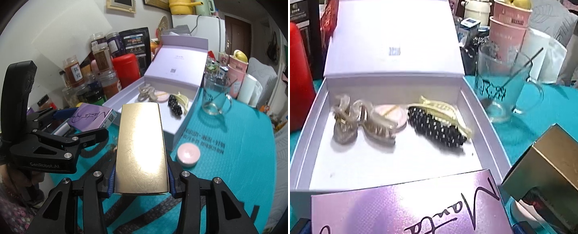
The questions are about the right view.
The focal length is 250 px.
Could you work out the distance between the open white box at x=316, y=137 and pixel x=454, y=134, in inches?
~7.2in
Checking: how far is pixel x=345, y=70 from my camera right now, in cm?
~36.2cm
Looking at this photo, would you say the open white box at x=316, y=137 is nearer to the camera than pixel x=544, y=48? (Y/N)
Y
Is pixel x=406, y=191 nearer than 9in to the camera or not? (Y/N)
Y
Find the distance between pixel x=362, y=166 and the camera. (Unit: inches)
~11.3in
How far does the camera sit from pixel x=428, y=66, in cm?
~38.8cm
